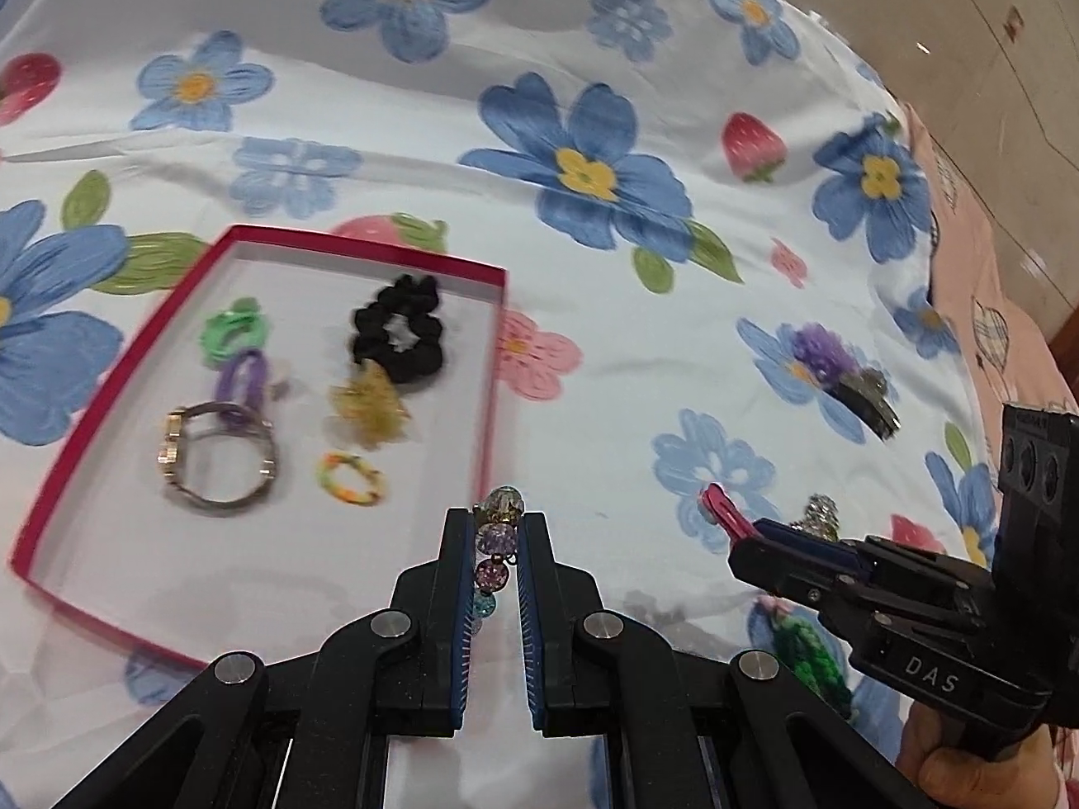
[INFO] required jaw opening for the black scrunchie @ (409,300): 0.05 meters
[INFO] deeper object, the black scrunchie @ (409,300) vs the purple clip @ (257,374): the black scrunchie
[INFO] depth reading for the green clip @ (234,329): 0.29 meters
